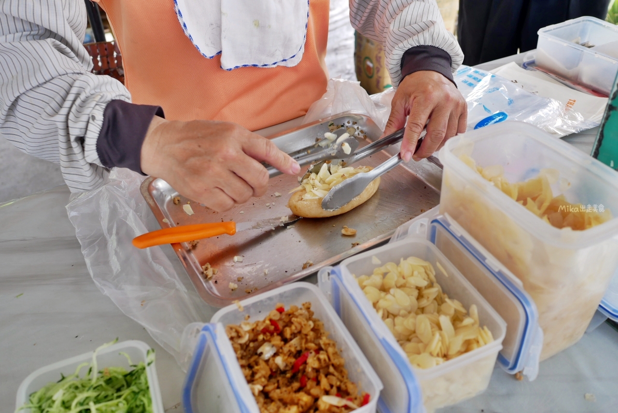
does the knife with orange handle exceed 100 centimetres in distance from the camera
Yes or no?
No

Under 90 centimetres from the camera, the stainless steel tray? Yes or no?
Yes

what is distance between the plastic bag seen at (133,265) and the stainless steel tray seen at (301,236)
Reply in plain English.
I get 18.6 centimetres.

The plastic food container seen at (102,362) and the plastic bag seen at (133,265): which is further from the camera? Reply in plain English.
I think the plastic bag.

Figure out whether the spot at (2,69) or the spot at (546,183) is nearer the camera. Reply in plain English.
It looks like the spot at (546,183) is nearer.

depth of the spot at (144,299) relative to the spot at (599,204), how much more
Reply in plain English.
The spot at (144,299) is farther by 11.2 centimetres.

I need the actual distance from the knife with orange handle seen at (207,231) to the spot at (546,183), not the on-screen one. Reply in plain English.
The distance is about 34.1 centimetres.

